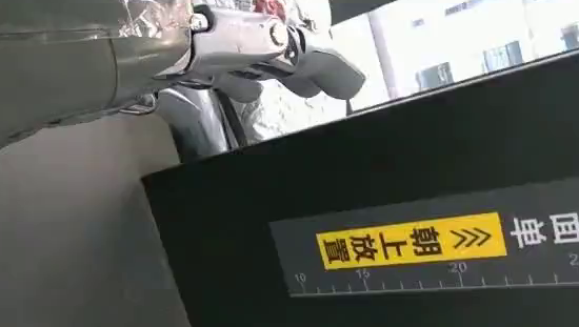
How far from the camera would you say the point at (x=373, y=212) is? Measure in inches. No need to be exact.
~9 inches
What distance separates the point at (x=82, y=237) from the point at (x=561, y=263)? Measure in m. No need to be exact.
~0.24 metres
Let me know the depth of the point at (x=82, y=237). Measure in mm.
~246 millimetres
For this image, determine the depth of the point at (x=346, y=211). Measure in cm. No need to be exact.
~23 centimetres
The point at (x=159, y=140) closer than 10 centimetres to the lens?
no
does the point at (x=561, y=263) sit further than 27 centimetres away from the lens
no
